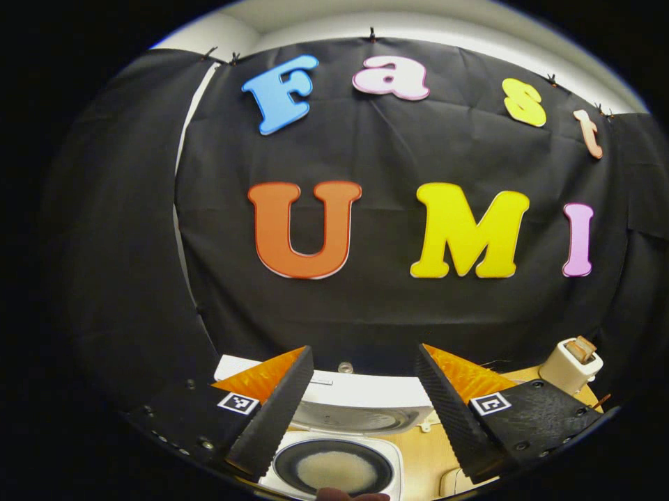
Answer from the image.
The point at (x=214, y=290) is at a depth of 65.2 centimeters.
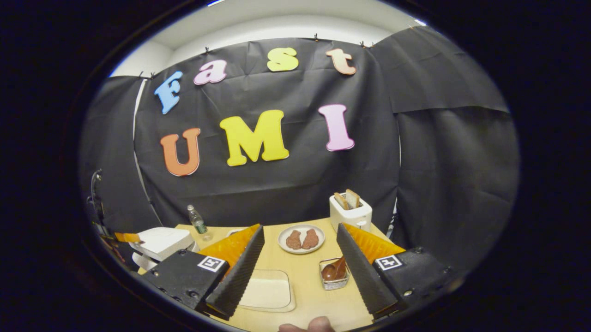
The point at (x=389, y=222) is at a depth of 96.3 centimeters.
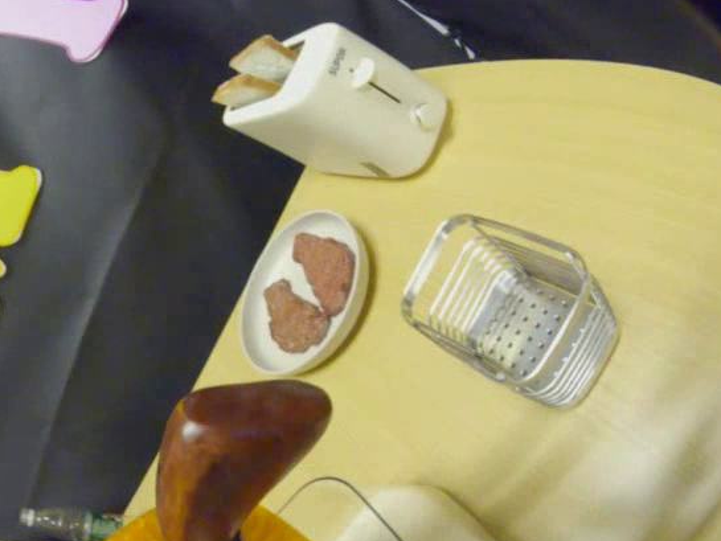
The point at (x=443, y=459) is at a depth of 28.0 centimeters.
